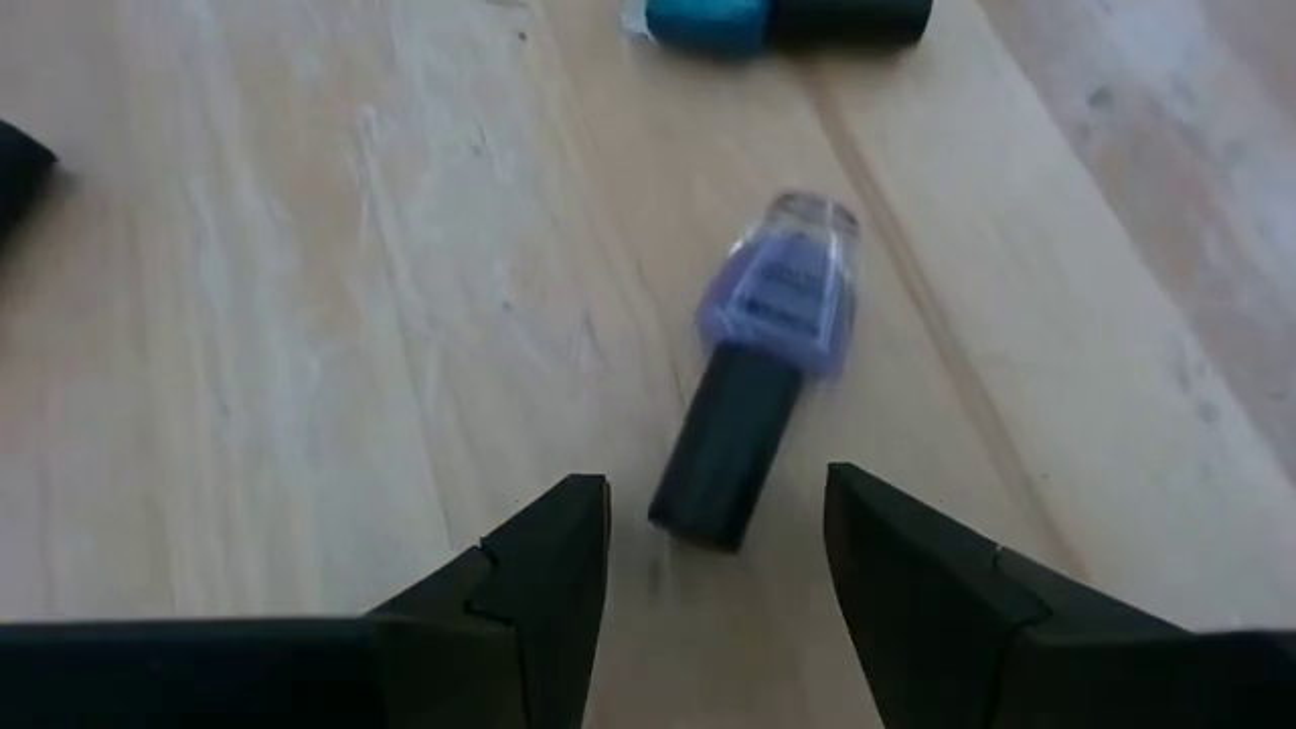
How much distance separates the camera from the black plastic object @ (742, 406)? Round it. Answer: 11 cm
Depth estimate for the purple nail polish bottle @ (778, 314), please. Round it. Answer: 11 cm
